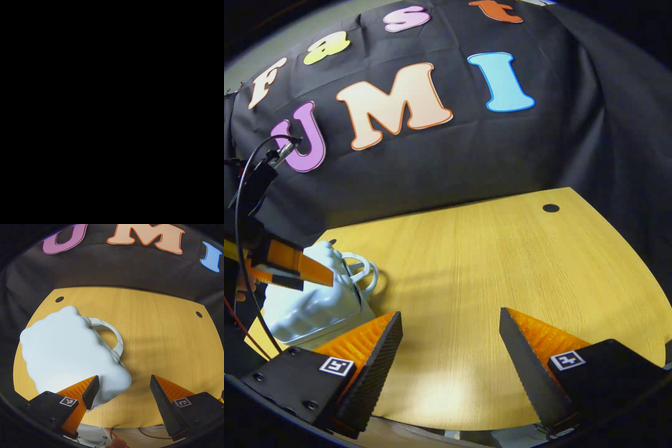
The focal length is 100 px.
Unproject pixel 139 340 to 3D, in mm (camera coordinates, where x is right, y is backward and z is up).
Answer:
(102, -359, -20)

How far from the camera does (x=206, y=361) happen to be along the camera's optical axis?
0.957 ft

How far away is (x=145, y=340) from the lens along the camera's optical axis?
1.175 feet

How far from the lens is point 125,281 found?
0.46 meters

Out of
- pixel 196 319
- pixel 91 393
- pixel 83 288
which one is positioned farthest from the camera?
pixel 83 288

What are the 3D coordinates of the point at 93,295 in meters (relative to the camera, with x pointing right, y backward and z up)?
(-0.108, -0.492, 0.247)

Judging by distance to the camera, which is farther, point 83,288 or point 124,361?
point 83,288

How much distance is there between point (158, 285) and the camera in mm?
437

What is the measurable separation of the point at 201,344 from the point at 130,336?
361 millimetres

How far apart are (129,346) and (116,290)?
1.220ft

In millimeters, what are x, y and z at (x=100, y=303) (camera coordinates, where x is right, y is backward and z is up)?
(-56, -455, 173)

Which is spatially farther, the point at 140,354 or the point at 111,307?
the point at 111,307

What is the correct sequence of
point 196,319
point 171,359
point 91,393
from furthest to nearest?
point 196,319 → point 171,359 → point 91,393

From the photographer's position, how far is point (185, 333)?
366 mm

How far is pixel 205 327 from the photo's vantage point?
1.251 ft

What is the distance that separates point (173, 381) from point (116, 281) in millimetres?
601

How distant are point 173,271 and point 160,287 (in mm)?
144

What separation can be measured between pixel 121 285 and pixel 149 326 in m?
0.32

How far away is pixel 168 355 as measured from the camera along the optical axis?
1.066 ft

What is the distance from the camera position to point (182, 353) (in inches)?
12.74

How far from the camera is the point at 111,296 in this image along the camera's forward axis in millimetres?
480

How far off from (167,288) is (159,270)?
14.5 cm

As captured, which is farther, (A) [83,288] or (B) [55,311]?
(A) [83,288]
